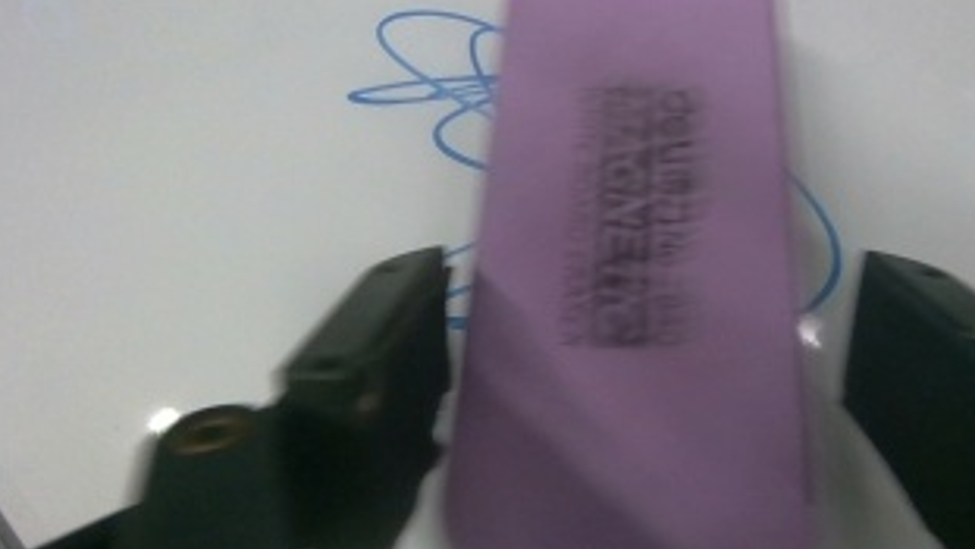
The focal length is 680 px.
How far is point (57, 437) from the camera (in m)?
0.13
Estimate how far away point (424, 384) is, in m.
0.09
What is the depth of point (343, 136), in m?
0.16
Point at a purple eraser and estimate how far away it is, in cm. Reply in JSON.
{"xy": [631, 456], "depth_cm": 8.4}
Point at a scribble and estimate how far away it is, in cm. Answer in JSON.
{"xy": [459, 92], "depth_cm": 15.8}
